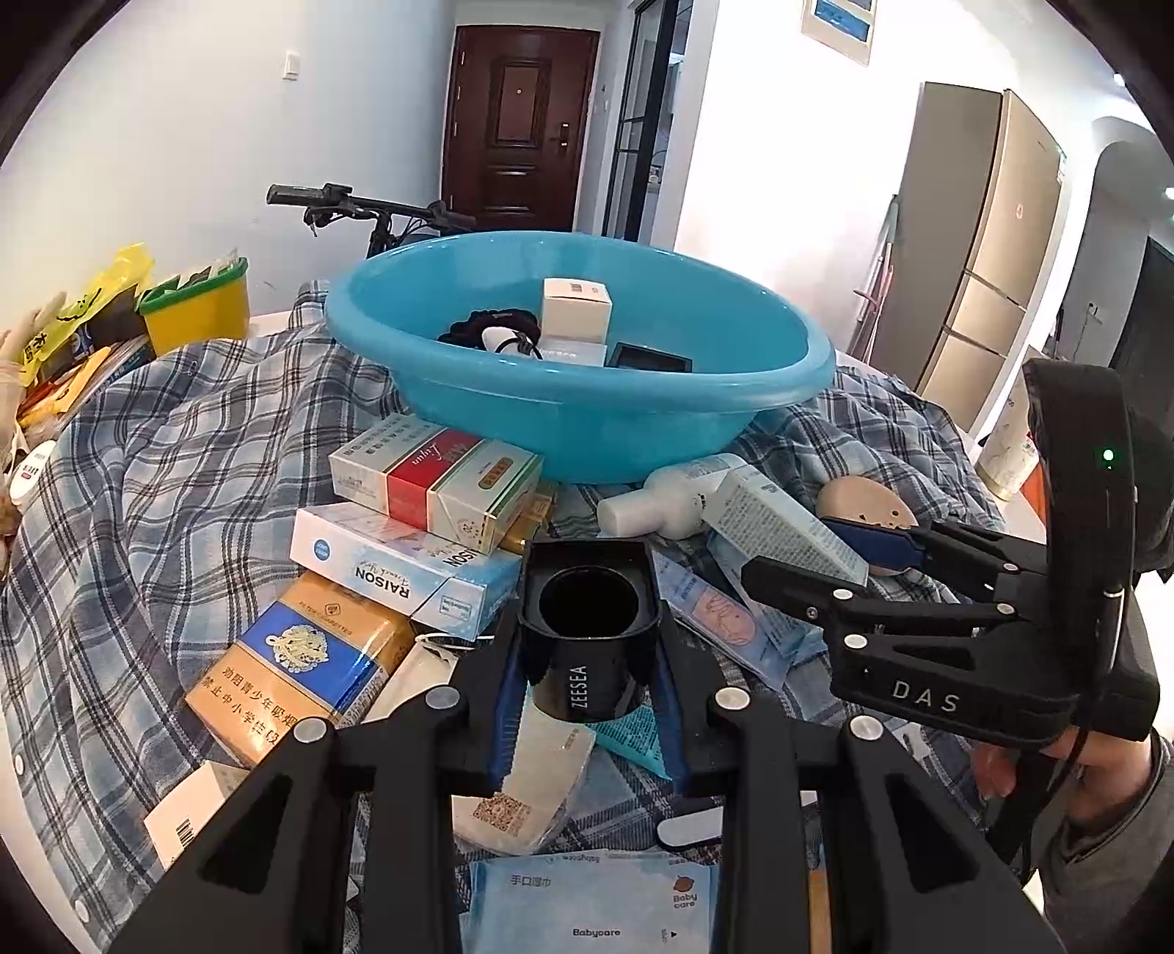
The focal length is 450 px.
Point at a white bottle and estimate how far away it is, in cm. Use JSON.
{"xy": [670, 505], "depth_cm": 22.2}
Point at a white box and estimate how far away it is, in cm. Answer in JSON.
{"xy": [577, 310], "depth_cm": 35.9}
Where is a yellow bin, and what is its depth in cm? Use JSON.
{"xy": [226, 303], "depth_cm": 33.7}
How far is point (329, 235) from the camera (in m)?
1.254
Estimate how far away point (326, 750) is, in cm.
5.8
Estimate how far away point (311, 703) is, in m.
0.115
